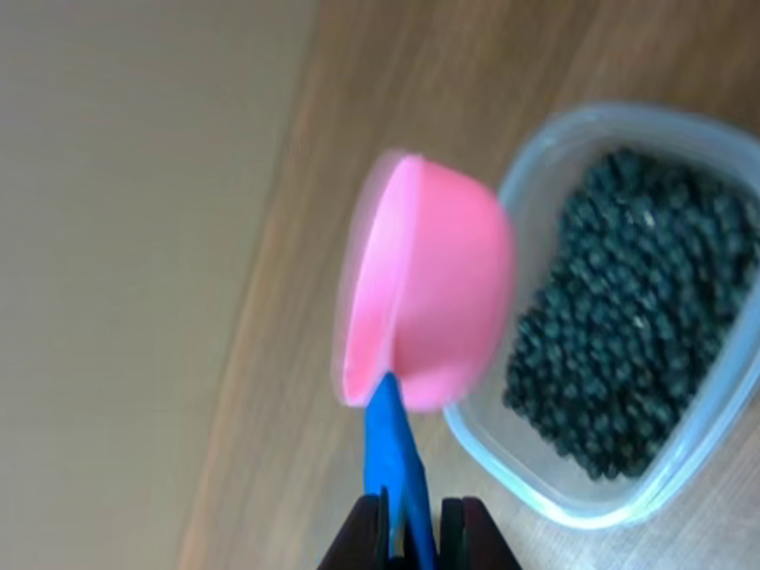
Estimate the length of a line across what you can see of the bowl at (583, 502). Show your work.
Actual span ≈ 15.6 cm
Opposite edges: (580, 526), (681, 113)
Span in the image = √((681 − 580)² + (526 − 113)²) = 425 px
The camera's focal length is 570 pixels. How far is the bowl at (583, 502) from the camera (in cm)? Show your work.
Depth = focal length × actual span / span in the image = 570 × 15.6 / 425 = 20.9 cm
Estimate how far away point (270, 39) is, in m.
0.448
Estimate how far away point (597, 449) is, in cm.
25.2
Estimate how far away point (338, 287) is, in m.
0.440
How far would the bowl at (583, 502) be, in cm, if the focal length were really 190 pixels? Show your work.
Depth = focal length × actual span / span in the image = 190 × 15.6 / 425 = 7.0 cm
